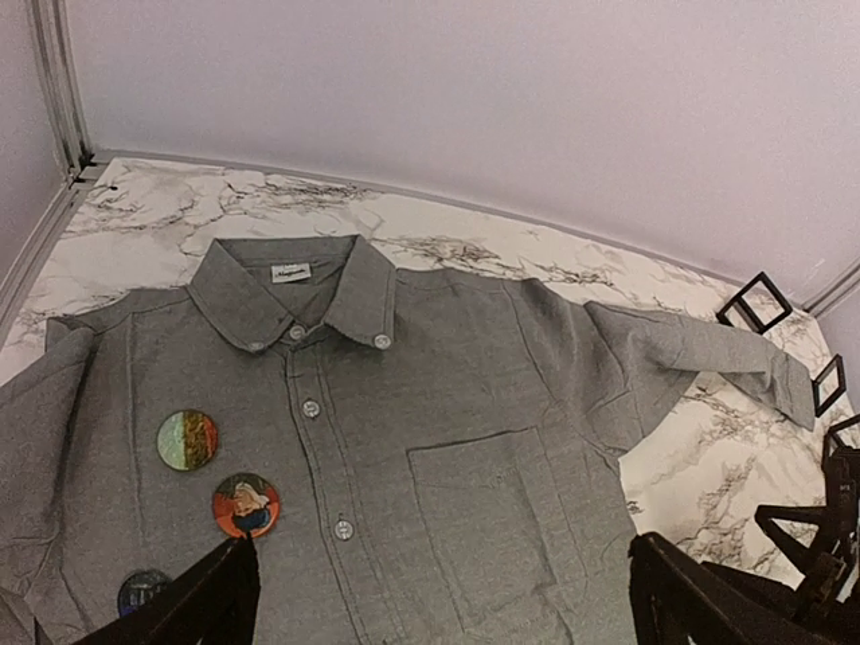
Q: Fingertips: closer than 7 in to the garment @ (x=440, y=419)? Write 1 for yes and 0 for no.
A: 0
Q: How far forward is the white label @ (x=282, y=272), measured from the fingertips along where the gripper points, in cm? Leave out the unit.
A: 28.8
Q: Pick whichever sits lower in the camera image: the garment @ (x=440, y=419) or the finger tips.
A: the finger tips
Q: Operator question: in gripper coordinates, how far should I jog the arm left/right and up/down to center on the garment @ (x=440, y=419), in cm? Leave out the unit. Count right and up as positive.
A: [-0.1, -11.3]
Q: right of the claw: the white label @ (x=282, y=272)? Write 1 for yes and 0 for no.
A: 0
